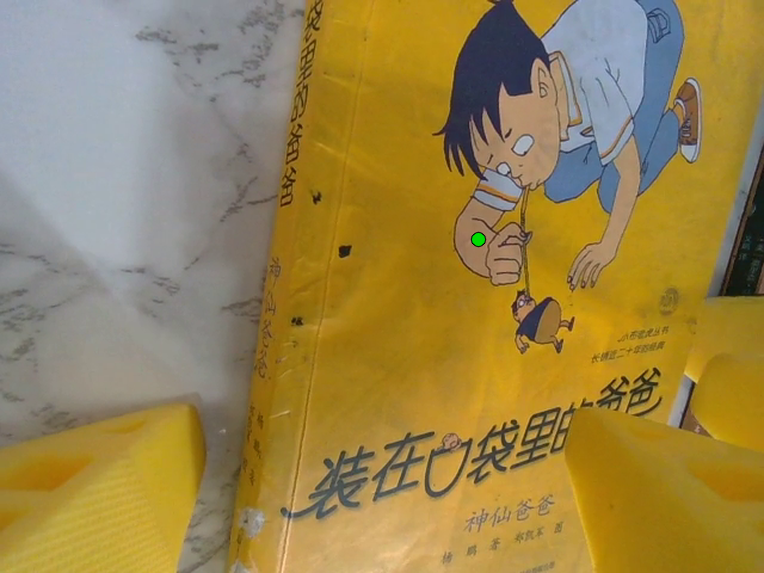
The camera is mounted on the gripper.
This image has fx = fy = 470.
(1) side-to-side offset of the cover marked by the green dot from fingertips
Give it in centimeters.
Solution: 2.0 right
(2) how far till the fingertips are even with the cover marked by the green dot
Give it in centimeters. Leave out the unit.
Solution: 2.7
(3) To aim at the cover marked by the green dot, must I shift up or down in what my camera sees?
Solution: up
